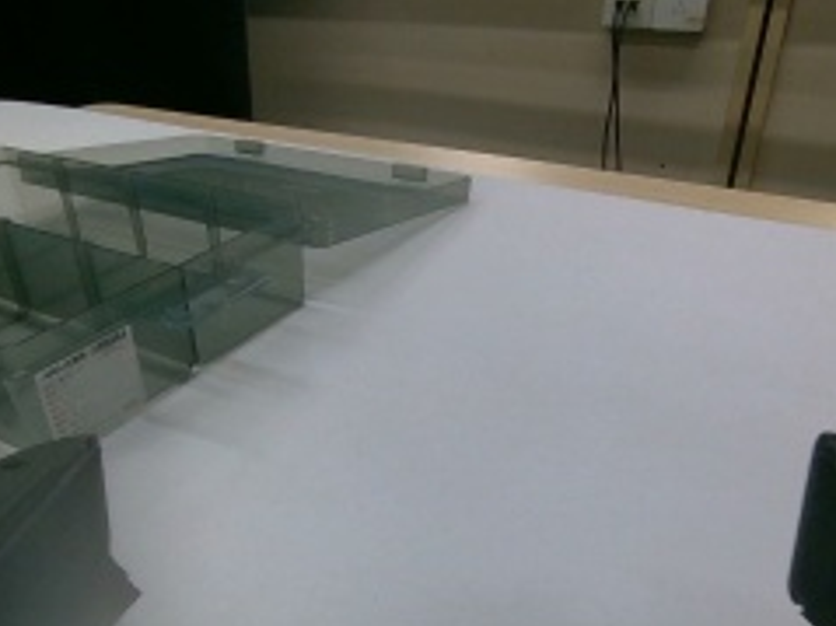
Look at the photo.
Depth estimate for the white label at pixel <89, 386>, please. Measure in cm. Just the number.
22.7
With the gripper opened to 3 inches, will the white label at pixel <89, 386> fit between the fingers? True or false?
true
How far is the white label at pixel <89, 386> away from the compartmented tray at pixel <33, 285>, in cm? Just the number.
9.9
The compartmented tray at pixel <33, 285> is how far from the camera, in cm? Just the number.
30.1
